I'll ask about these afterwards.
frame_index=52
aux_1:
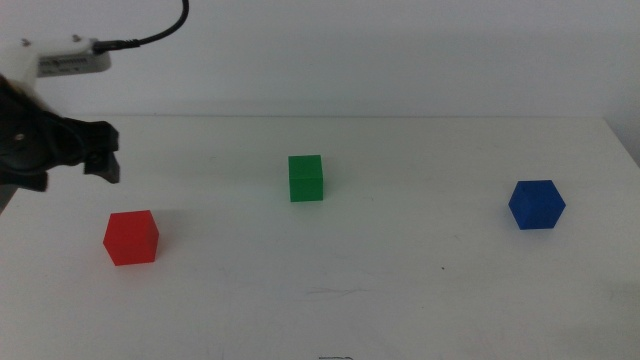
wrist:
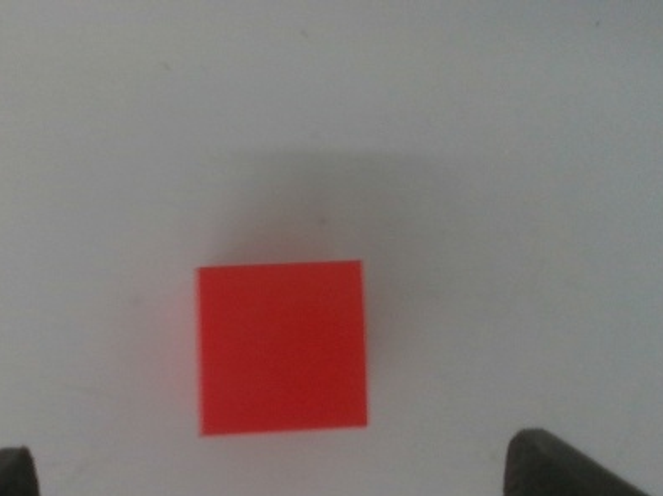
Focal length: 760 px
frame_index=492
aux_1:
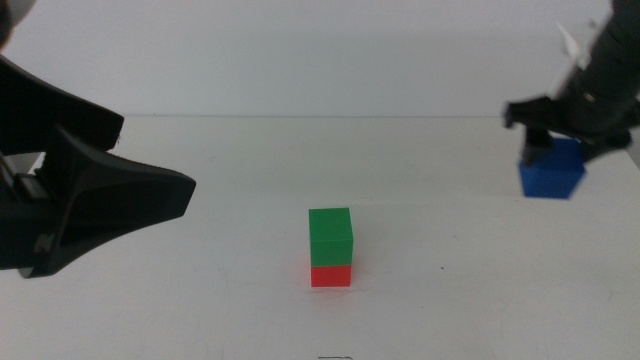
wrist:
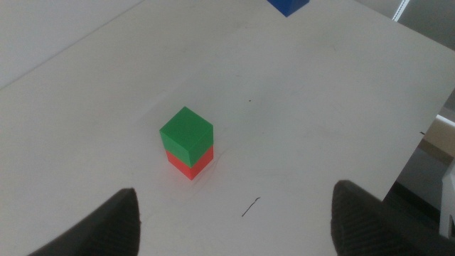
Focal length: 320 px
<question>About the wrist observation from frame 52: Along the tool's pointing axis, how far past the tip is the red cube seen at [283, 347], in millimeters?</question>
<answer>About 107 millimetres.</answer>
